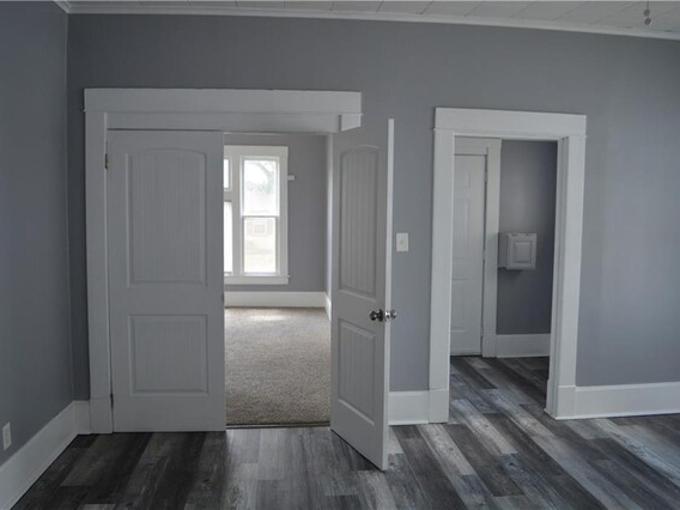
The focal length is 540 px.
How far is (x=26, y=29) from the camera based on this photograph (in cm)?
283

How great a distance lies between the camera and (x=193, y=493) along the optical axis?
2743 mm

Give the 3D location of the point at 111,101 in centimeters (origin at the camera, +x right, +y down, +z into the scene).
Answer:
(-142, -96, 333)

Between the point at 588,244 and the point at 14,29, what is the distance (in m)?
3.70

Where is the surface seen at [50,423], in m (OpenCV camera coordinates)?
(-1.67, 0.97, 3.09)

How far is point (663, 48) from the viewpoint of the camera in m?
3.75

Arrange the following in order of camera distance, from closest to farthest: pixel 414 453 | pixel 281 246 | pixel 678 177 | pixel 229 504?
pixel 229 504, pixel 414 453, pixel 678 177, pixel 281 246

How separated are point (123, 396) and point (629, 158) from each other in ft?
12.4

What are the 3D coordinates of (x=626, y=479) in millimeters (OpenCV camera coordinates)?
(1577, 1235, 2960)

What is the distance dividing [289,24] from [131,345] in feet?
7.53

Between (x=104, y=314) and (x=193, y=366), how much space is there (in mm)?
652

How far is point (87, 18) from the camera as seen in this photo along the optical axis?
3315 mm

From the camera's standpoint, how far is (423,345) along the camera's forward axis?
364 cm

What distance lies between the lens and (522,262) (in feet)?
16.9

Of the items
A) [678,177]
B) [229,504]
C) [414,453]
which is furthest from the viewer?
[678,177]

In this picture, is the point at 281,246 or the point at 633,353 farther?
the point at 281,246

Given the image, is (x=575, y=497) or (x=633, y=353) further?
(x=633, y=353)

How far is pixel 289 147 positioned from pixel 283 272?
1.82 metres

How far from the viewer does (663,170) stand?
382cm

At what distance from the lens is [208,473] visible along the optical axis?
296 centimetres

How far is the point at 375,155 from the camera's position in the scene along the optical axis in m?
3.00

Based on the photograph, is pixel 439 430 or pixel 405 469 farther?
pixel 439 430

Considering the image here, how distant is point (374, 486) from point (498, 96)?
256cm
